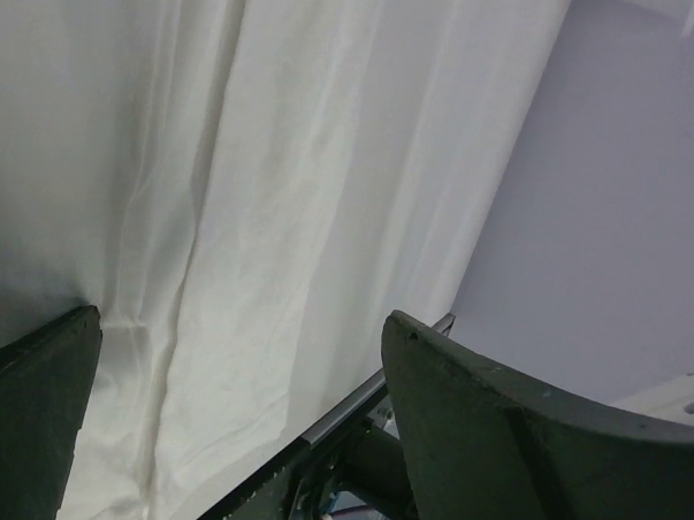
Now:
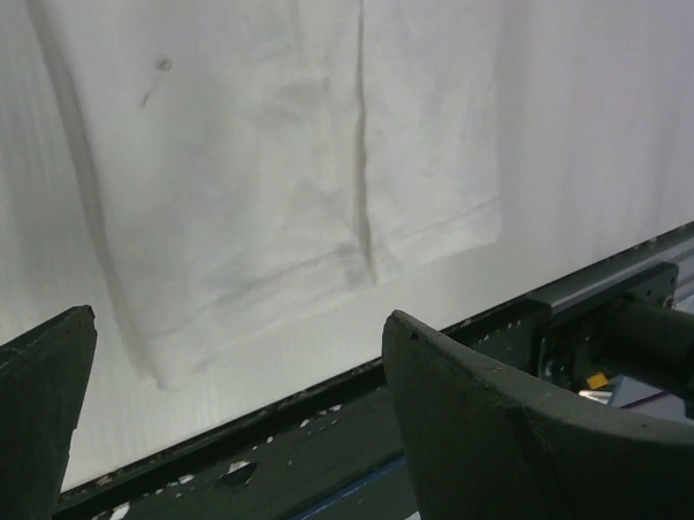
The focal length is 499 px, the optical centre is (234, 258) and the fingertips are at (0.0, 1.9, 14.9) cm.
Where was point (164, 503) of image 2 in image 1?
out of view
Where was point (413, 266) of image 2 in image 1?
[195, 485]
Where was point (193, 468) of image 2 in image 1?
out of view
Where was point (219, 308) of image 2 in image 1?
out of view
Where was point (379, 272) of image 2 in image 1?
[158, 514]
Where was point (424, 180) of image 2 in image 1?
[222, 394]
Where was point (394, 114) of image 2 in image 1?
[205, 336]
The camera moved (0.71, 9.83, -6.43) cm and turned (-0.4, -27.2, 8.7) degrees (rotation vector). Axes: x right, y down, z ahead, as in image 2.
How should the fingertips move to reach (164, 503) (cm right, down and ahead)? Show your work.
In image 1: out of view, so can't triangulate
Depth by eye ≈ 24.5 cm
Right of the camera = (x − centre x) × depth / focal length = (164 − 234) × 24.5 / 499 = -3.4 cm
Down from the camera = (y − centre y) × depth / focal length = (503 − 258) × 24.5 / 499 = 12.0 cm
Offset = (right, down, depth) − fingertips = (-3.4, 12.0, 24.5) − (0.0, 1.9, 14.9) = (-3.4, 10.1, 9.6) cm
Between the fingers? no
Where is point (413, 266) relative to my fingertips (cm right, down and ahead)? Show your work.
In image 1: (195, 485)
Lens distortion: small
Without the rotation = (195, 485) rotated by (0.4, 27.2, -8.7) degrees = (482, 487)
Parallax in y = 487 − 266 = 221 px
Pixels from centre = 487 − 258 = 229 px
Depth = (focal length × move down − pixels from centre × move ahead) / parallax = (499 × 9.83 − 229 × (-6.43)) / 221 = (4905.17 − (-1472.47)) / 221 = 6377.64 / 221 = 28.9 cm
Right of the camera = (x − centre x) × depth / focal length = (413 − 234) × 28.9 / 499 = 10.4 cm
Down from the camera = (y − centre y) × depth / focal length = (266 − 258) × 28.9 / 499 = 0.5 cm
Offset = (right, down, depth) − fingertips = (10.4, 0.5, 28.9) − (0.0, 1.9, 14.9) = (10.4, -1.4, 14.0) cm
Between the fingers? no
